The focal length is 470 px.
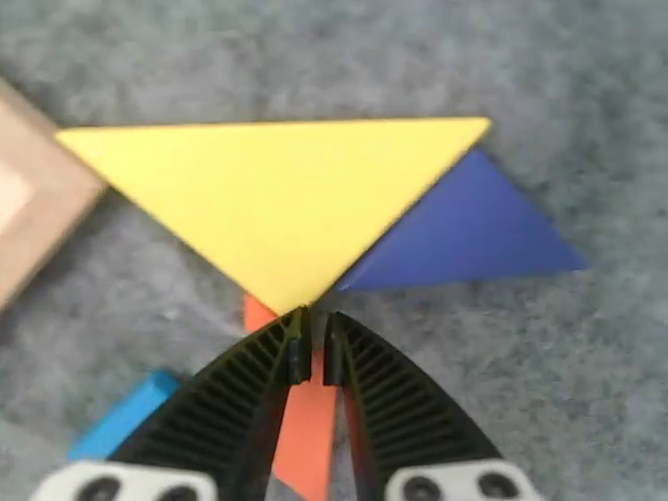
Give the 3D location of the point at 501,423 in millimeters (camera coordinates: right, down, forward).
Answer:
(50, 56, 153)

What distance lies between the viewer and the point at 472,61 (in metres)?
0.114

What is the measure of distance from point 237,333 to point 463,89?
0.087 metres

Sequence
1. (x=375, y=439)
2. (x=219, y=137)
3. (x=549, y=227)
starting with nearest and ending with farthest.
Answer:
1. (x=375, y=439)
2. (x=219, y=137)
3. (x=549, y=227)

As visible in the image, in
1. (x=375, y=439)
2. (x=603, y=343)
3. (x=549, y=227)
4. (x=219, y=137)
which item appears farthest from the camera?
(x=603, y=343)

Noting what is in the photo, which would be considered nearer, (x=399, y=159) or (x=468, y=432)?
(x=468, y=432)

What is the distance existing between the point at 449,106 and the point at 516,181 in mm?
27

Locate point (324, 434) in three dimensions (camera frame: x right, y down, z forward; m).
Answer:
(-0.006, 0.054, 0.138)

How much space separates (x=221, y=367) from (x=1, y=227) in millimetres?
60

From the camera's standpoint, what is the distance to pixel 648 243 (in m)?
0.137

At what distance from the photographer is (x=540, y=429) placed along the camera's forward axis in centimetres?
15.6

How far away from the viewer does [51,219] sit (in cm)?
10.7

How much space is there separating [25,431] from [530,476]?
0.160 m

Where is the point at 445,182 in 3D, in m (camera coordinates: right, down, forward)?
(0.025, -0.017, 0.119)

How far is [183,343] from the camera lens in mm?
130

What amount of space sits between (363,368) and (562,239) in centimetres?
6.7

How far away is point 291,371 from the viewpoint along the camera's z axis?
0.112m

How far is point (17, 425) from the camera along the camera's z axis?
5.20 inches

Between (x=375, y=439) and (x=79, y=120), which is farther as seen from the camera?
(x=79, y=120)

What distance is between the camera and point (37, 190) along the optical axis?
0.344 ft

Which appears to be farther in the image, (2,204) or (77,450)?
(77,450)

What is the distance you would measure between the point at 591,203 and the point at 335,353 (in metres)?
0.082

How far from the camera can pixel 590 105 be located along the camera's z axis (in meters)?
0.121
